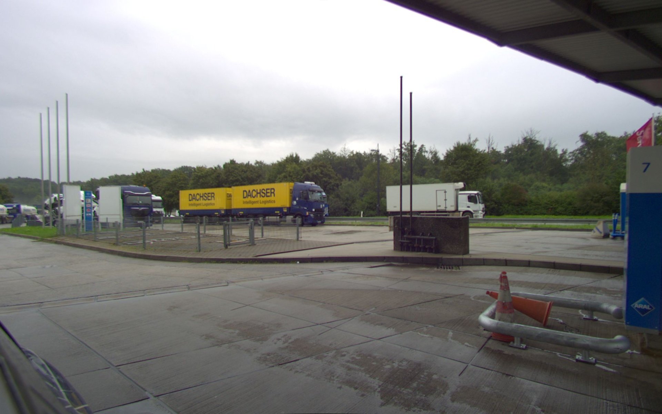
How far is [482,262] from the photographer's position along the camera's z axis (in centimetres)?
883

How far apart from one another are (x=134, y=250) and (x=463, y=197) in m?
31.0

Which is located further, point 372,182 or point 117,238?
point 372,182

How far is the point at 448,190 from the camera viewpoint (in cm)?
3557

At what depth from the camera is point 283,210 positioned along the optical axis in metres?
32.1

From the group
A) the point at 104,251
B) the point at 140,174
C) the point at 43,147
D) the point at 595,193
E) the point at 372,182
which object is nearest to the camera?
the point at 104,251

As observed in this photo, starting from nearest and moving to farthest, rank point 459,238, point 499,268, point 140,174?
point 499,268 → point 459,238 → point 140,174

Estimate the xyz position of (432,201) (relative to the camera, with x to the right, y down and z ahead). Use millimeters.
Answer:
(11276, -471, 36337)

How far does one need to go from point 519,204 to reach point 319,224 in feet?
84.3

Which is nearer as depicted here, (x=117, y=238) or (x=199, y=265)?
(x=199, y=265)

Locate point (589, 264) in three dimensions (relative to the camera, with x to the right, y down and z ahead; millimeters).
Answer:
(5915, 1287, 7726)

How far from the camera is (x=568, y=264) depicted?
800cm

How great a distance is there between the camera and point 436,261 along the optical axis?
30.0 feet

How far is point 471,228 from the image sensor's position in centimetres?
992

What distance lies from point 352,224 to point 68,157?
22.9 meters

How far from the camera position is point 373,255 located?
31.9 feet

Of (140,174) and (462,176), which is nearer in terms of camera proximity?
(462,176)

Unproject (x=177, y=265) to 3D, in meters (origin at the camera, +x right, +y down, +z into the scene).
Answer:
(-4.21, 1.65, 9.74)

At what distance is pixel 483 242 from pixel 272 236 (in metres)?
9.37

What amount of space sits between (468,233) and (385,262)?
2.51 metres

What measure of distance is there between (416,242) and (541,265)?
10.7ft

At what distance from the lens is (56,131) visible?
2660 cm

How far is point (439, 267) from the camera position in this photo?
905 centimetres
